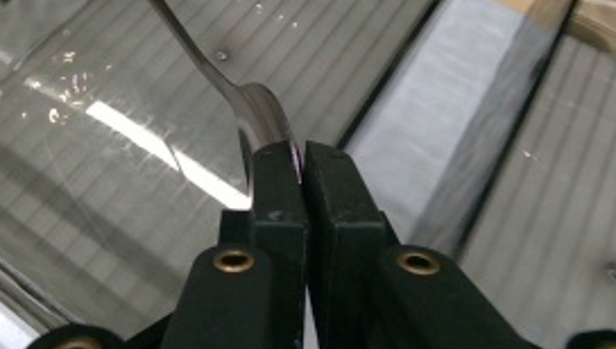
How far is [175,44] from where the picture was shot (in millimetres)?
227

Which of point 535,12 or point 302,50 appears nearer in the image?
point 302,50

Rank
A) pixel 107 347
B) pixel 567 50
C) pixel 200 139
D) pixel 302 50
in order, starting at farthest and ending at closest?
pixel 567 50 > pixel 302 50 > pixel 200 139 > pixel 107 347

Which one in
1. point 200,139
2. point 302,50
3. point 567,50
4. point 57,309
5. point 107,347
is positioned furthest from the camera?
point 567,50

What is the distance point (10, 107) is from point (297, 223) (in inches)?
7.14

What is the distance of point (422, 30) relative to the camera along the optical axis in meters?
0.251

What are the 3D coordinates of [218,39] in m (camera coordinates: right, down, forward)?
(-0.044, -0.065, 0.232)

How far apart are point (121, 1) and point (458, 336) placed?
23.1cm

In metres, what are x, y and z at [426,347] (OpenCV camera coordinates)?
(0.013, 0.020, 0.059)

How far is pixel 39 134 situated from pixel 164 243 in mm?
74

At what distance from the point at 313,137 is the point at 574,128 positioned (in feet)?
0.408

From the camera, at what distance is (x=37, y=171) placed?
19.2 centimetres

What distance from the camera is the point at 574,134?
0.799 ft

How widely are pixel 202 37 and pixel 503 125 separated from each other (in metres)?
0.148

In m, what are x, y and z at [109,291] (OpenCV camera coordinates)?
(-0.075, 0.044, 0.180)

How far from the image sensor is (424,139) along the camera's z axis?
22.8cm

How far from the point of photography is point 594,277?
216mm

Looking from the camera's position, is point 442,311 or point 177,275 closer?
point 442,311

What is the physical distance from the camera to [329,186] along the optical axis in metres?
0.088

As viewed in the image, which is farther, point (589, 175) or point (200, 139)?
point (589, 175)

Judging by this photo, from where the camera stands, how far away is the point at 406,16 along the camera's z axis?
252mm

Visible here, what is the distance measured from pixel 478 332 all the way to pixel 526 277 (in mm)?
166

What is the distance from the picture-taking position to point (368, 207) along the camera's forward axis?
0.082 meters
